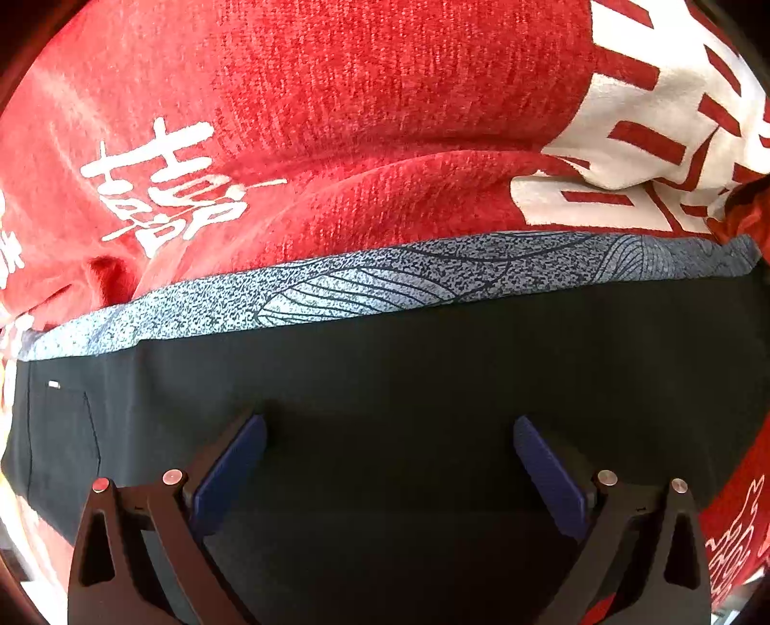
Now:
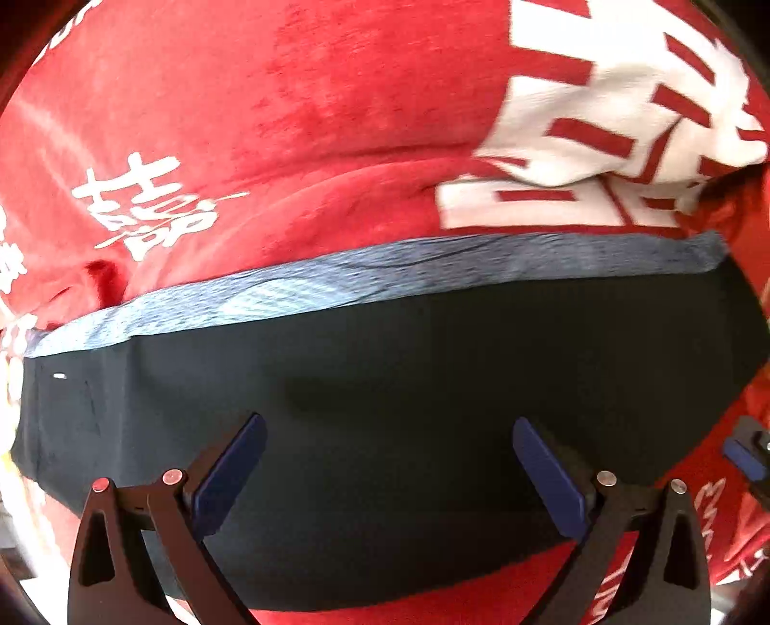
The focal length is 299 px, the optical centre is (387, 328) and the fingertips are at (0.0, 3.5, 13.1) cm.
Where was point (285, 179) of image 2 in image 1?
[336, 163]
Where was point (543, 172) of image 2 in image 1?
[605, 174]
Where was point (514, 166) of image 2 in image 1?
[580, 166]
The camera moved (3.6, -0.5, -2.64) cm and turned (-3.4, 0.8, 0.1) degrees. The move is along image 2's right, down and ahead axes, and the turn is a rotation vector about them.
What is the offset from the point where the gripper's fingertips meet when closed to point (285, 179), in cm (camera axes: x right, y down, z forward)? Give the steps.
Match in image 1: (336, 163)
Lens distortion: too large to triangulate
Depth ≈ 16.0 cm
Right of the camera ≈ -6.3 cm
Down from the camera ≈ -9.2 cm
Offset = (right, down, depth) - fingertips = (-6.3, -9.2, 16.0) - (0.0, 3.5, 13.1) = (-6.3, -12.7, 2.9) cm
Would the fingertips close on that exact spot? no
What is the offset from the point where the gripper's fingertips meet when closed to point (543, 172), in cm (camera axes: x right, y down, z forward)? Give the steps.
Match in image 1: (605, 174)
Lens distortion: too large to triangulate
Depth ≈ 16.3 cm
Right of the camera ≈ 10.6 cm
Down from the camera ≈ -10.6 cm
Offset = (right, down, depth) - fingertips = (10.6, -10.6, 16.3) - (0.0, 3.5, 13.1) = (10.6, -14.1, 3.2) cm
Would the fingertips close on that exact spot? no
